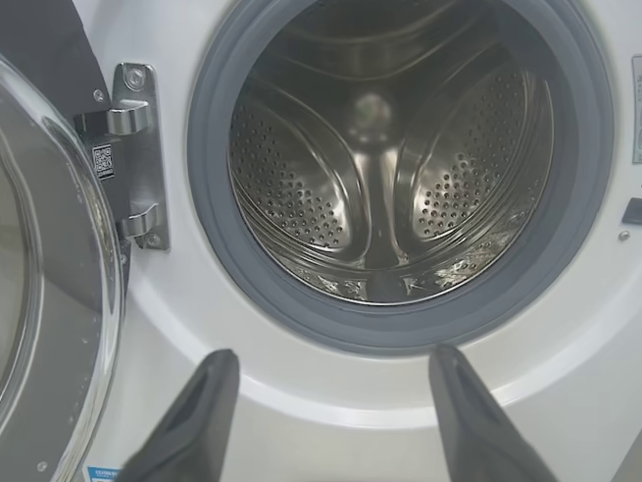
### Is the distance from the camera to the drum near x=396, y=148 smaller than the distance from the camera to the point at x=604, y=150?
No.

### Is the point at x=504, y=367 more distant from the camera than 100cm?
No.

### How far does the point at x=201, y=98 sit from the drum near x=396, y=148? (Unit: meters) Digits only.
0.387

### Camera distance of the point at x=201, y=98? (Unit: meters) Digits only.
0.343

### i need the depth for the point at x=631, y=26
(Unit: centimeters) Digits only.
32.3

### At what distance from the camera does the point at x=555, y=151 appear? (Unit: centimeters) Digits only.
38.3

